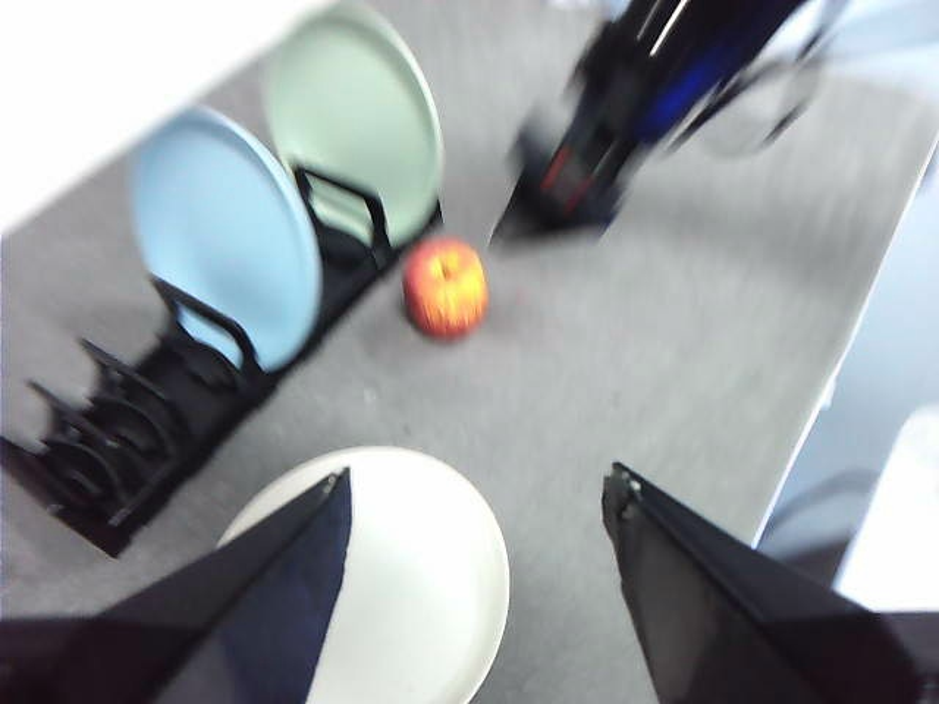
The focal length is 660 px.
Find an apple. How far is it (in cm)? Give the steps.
Pixel: (445, 277)
Endpoints: (446, 238), (446, 338)
Size in pixels = 338 - 238 = 100 px
True size ~ 8.3 cm
Distance = focal length * true size / size in pixels = 660 * 8.3 / 100 = 54.8 cm
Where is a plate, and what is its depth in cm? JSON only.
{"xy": [220, 213], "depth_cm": 54.0}
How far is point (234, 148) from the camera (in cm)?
49.7
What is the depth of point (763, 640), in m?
0.076
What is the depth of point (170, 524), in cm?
49.8
